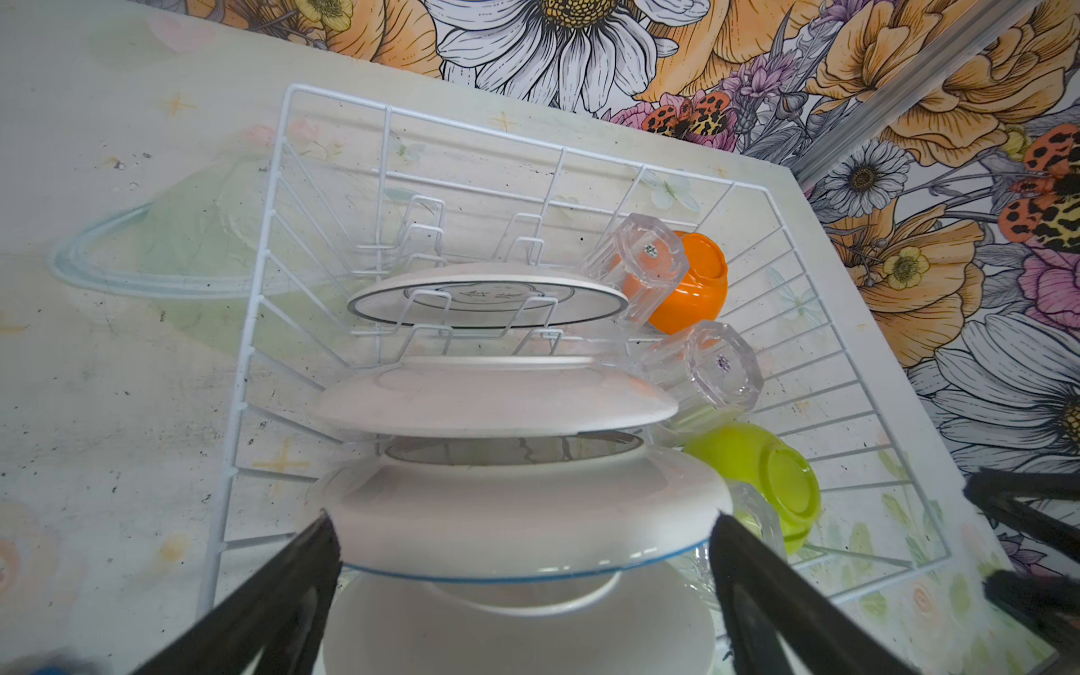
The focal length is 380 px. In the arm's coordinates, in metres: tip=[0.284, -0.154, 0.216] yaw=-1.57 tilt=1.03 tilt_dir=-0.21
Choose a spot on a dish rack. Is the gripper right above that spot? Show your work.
Dish rack: pixel (395, 188)
Spot straight below the gripper: (504, 546)
Error right in the picture ~ -0.067 m
Error up in the picture ~ 0.304 m
Picture right, in the arm's axes = (cos(yaw), sin(yaw)) = (cos(-1.57), sin(-1.57)) = (0.001, -1.000)
Picture up, in the arm's axes = (-sin(yaw), cos(yaw)) = (1.000, 0.001)
Move = error right * picture right + error up * picture up = -0.067 * (0.001, -1.000) + 0.304 * (1.000, 0.001) = (0.304, 0.067) m
Target = tip + move = (0.284, -0.154) + (0.304, 0.067) = (0.588, -0.087) m
Distance to move = sqrt(0.304**2 + 0.067**2) = 0.311 m
Lined up (within 0.02 m)? 0.311 >= 0.02, so no
